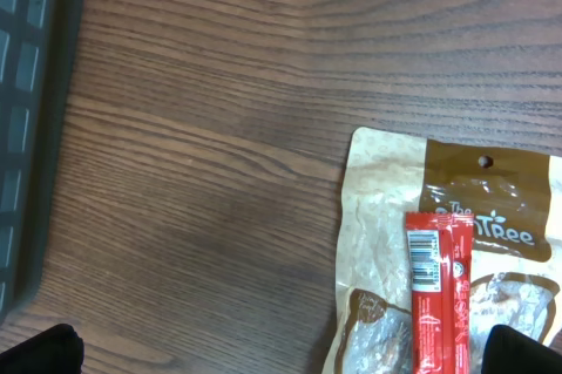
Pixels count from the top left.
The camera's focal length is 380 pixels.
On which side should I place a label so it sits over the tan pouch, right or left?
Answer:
right
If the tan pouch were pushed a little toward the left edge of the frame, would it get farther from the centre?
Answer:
no
